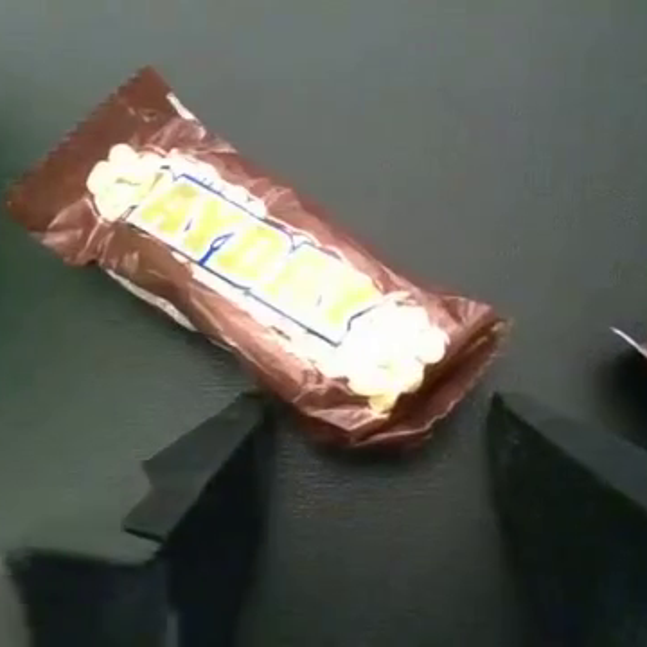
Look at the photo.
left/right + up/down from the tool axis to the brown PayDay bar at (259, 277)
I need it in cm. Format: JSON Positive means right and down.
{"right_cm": -2.0, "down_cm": -3.2}
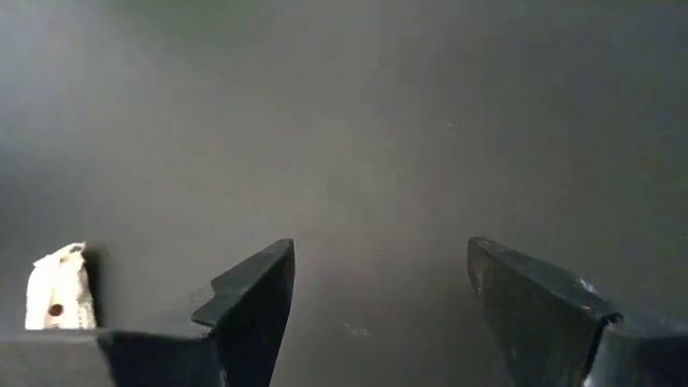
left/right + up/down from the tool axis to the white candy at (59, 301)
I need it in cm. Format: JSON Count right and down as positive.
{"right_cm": -12.8, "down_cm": 3.3}
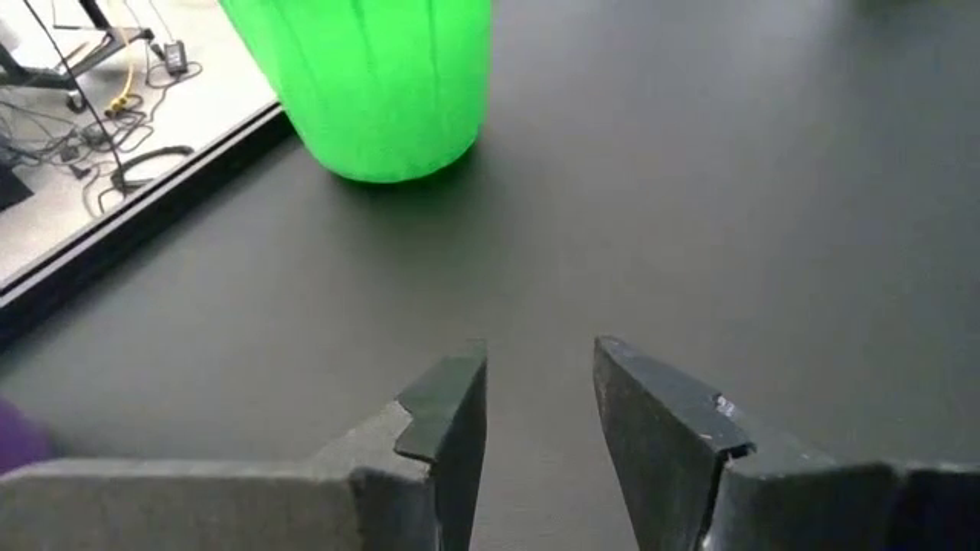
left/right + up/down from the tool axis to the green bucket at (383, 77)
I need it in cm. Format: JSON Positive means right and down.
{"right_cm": -6.4, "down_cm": -6.6}
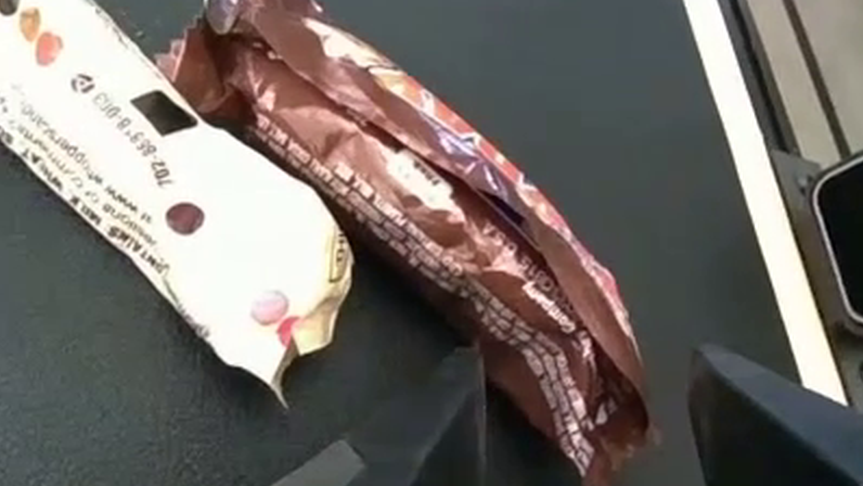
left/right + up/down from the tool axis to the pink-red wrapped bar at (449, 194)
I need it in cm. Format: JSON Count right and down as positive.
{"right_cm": -2.0, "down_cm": -3.0}
